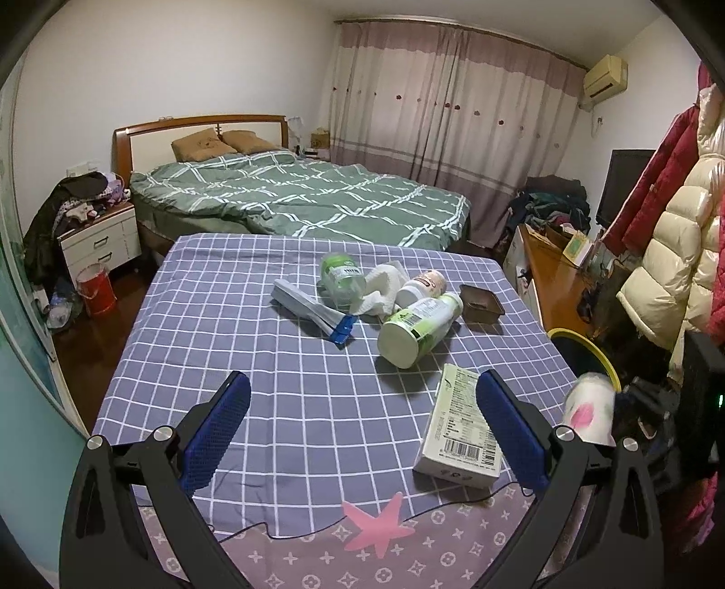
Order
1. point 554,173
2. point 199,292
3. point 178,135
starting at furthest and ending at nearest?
point 554,173, point 178,135, point 199,292

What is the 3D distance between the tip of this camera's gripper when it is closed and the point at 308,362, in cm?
17.5

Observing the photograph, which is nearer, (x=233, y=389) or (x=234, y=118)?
(x=233, y=389)

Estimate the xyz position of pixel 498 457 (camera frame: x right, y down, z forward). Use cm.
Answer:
(11.9, 13.6, 19.1)

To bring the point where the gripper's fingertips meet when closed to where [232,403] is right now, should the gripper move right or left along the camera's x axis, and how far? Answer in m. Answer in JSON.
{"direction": "left", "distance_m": 0.049}

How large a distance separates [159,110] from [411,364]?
2.462 metres

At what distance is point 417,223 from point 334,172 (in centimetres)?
109.0

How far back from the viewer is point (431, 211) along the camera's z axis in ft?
4.954

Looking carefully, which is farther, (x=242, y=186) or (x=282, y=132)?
(x=282, y=132)

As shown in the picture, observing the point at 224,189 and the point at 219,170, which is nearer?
the point at 224,189

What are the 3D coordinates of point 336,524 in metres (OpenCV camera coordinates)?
(-0.018, 0.170, 0.159)

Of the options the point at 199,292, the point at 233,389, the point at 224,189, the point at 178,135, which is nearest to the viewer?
the point at 233,389

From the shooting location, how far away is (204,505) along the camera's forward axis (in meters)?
0.145

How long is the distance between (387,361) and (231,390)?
0.235m

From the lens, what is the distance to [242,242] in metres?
0.450

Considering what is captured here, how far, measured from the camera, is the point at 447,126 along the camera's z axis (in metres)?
2.484

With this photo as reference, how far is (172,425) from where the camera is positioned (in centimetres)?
19.4

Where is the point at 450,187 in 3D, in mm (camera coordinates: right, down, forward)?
(982, -1225, 2765)

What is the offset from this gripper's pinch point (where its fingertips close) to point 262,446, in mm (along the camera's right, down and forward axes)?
(-83, 91, 72)

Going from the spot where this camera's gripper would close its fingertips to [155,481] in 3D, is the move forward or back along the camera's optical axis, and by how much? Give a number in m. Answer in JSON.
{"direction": "back", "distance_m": 0.087}

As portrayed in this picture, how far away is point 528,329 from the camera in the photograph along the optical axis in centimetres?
41.3

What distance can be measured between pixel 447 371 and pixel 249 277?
0.312 m

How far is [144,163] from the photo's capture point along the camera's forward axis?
1428 mm

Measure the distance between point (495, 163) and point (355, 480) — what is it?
310.4cm

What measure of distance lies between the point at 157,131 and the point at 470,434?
2475 mm

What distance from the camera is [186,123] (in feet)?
5.252

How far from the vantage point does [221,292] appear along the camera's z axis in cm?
36.3
